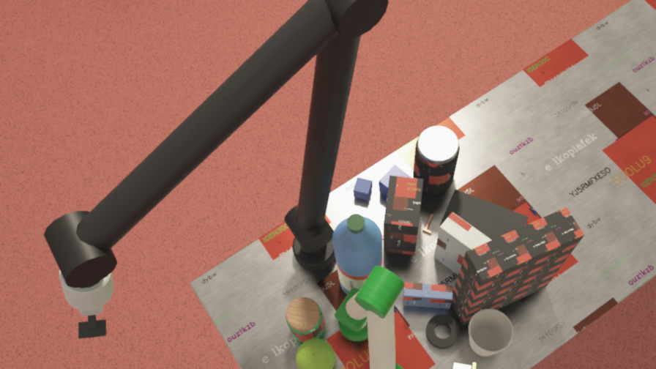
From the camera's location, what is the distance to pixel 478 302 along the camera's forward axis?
1.23 m

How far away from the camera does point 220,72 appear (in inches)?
106.53

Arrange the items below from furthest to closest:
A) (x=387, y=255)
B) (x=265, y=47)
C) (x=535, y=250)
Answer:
1. (x=387, y=255)
2. (x=535, y=250)
3. (x=265, y=47)

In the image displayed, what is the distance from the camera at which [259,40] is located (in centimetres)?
275.9

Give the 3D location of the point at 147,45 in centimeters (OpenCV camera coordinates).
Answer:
(-72.8, -56.2, 278.9)

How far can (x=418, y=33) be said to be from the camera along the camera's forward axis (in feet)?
8.92

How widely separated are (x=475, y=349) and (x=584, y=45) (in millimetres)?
784

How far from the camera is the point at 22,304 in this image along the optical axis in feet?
7.73

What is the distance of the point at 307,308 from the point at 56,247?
0.54 meters

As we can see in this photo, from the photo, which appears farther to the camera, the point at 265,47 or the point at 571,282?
the point at 571,282

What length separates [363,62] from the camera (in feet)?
8.79

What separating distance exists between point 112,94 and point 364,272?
5.852ft

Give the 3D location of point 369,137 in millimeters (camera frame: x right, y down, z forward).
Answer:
(152, -173, 2537)

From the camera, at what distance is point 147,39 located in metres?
2.80

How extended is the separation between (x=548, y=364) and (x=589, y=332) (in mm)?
171

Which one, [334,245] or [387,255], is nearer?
[334,245]

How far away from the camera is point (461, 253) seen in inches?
51.33
